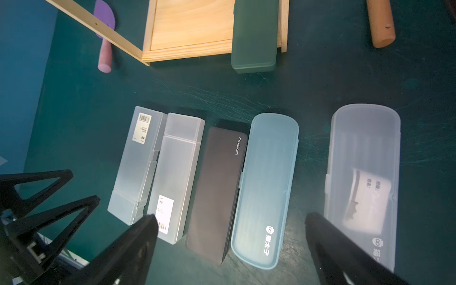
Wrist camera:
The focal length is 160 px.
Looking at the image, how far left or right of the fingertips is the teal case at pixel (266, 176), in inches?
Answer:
right: 2.3 in
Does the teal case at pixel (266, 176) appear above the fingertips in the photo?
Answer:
yes
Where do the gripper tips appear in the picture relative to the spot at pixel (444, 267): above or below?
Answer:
above
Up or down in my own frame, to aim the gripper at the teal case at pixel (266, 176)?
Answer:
down
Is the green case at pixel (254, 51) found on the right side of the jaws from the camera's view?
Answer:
yes
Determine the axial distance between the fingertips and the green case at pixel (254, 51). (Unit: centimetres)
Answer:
21.3 cm
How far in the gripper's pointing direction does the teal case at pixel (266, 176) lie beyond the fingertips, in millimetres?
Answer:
135 mm
